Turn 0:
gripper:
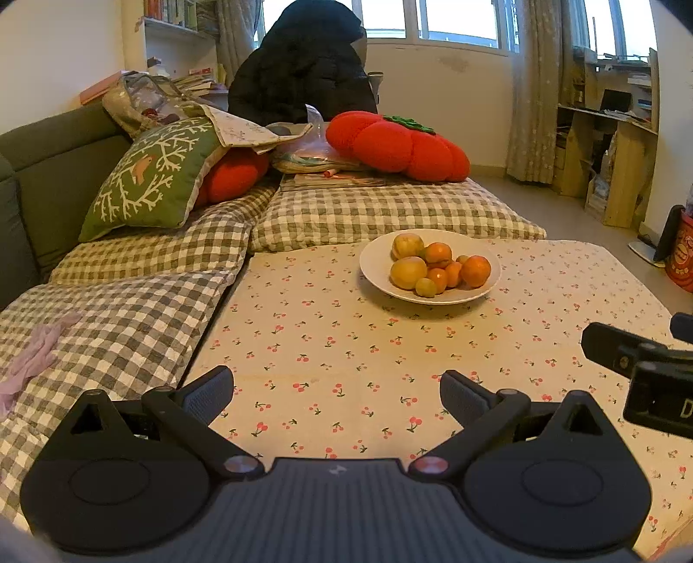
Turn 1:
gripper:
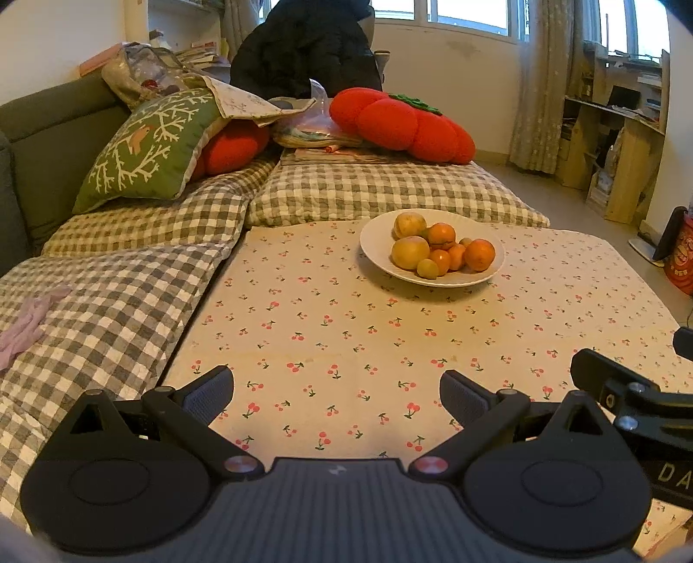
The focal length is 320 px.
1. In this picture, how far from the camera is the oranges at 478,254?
Its depth is about 383 mm.
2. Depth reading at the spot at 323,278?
It's 458 mm away.
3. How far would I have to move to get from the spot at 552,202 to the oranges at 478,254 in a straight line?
It comes to 1821 mm.
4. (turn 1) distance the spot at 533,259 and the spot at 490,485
It's about 551 mm.
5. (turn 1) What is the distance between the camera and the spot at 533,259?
The camera is 489 mm from the spot at 533,259.
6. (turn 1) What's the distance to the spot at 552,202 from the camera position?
It's about 1651 mm away.
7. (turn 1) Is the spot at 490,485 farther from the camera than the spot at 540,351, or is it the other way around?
It would be the spot at 540,351.
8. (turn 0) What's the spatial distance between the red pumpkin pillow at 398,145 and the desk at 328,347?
Estimated: 481 mm.
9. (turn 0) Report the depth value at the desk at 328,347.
396 mm from the camera.
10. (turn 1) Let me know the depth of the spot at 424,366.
327 mm from the camera.
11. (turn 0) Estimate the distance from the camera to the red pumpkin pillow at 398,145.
It's 638 mm away.
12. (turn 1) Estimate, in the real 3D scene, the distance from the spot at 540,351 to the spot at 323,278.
Close to 308 mm.
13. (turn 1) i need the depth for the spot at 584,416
Estimated at 67 mm.
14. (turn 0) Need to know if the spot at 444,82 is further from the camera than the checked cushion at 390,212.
Yes
